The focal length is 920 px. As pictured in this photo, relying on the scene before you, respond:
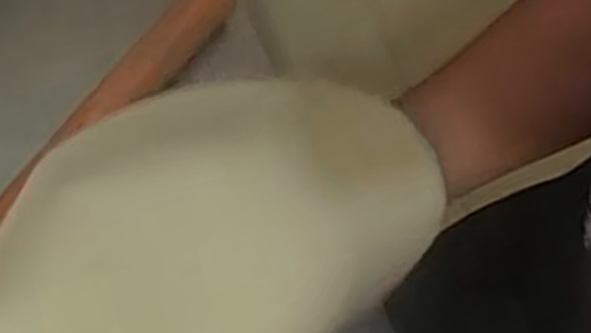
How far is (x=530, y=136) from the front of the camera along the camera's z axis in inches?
17.05

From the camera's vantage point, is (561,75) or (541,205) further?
(541,205)

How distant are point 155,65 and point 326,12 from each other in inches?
41.30

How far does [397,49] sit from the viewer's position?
5.406 ft

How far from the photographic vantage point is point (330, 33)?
5.327ft

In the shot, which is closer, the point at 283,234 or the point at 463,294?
the point at 283,234

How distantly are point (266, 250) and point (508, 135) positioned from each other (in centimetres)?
12.4

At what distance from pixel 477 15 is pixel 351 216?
51.90 inches

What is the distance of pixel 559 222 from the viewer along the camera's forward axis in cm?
55.7

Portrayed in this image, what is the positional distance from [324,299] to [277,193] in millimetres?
52

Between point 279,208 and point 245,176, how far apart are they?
0.022m

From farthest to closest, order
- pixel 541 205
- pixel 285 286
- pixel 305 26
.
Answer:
pixel 305 26 → pixel 541 205 → pixel 285 286

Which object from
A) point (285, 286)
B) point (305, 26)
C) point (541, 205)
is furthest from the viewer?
point (305, 26)

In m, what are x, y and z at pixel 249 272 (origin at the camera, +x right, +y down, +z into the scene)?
(-0.021, 0.048, 0.412)

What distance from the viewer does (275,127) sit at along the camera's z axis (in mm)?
435

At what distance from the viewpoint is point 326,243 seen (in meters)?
0.420

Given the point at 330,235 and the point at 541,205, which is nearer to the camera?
the point at 330,235

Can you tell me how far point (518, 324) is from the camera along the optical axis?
1.801 ft

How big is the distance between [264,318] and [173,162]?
0.083m

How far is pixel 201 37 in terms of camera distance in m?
0.614

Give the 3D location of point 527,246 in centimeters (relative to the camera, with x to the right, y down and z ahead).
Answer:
(13.8, 4.8, 56.1)

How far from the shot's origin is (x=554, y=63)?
428 mm

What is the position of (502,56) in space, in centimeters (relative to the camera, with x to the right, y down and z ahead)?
(9.5, -5.1, 43.7)
